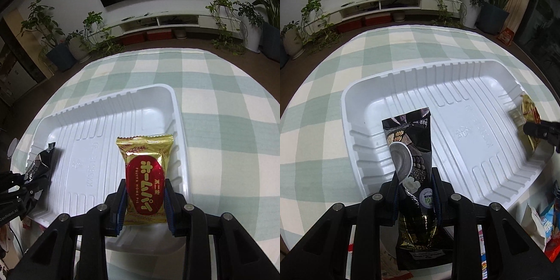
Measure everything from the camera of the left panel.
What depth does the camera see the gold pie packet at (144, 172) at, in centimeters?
9.7

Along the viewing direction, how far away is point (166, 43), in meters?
1.305

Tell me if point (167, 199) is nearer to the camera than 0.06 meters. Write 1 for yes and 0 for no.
0

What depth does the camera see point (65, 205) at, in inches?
5.9

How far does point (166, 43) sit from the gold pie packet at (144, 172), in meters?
1.753

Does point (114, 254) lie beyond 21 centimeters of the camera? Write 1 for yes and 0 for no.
0

